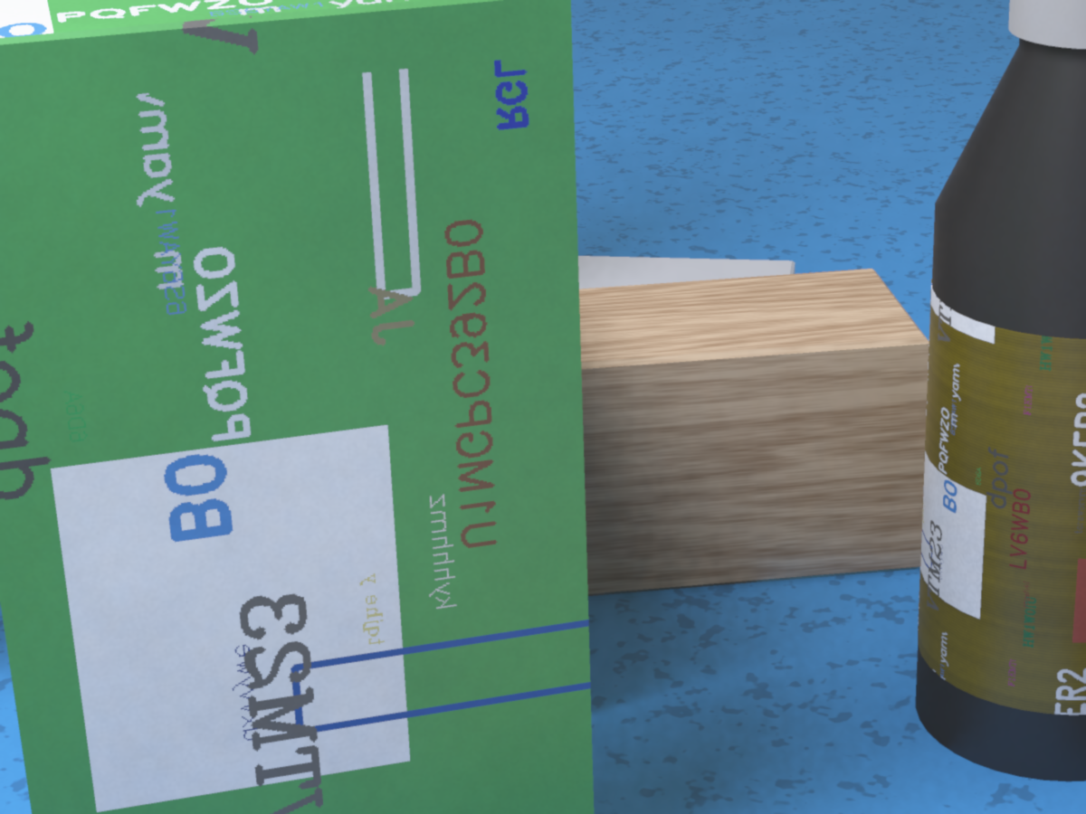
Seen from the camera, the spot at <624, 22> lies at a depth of 1017 millimeters.
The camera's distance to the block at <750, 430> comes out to 483 millimeters.
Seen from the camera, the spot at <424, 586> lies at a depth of 344 millimeters.
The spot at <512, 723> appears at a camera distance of 358 millimeters.
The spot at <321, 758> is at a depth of 351 millimeters.
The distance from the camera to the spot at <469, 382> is 333 millimeters.
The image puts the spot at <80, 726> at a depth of 339 millimeters.
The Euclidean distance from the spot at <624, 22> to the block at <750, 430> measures 565 millimeters.
